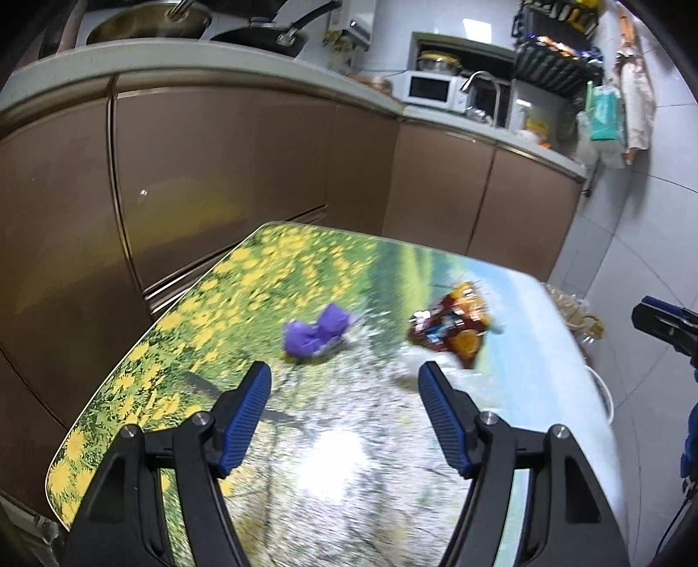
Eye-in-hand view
the small table at (174,349)–the crumpled purple wrapper at (316,333) distance = 157 mm
the crumpled purple wrapper at (316,333) observed depth = 253 mm
straight-line distance the spot at pixel (502,206) to the spot at pixel (521,177) = 170 mm
depth of the red snack bag at (451,327) = 275 mm
the small table at (174,349) depth from viewpoint = 241 mm
distance from camera to the spot at pixel (521,177) = 916 mm
the spot at pixel (434,214) depth value = 1211 mm
depth at the spot at pixel (224,190) = 421 mm
